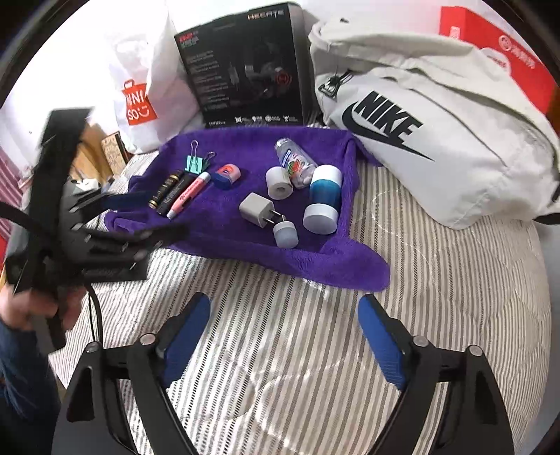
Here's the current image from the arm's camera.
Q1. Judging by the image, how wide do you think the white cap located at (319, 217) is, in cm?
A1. The white cap located at (319, 217): about 3.4 cm.

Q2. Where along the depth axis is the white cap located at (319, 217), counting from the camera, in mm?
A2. 205 mm or so.

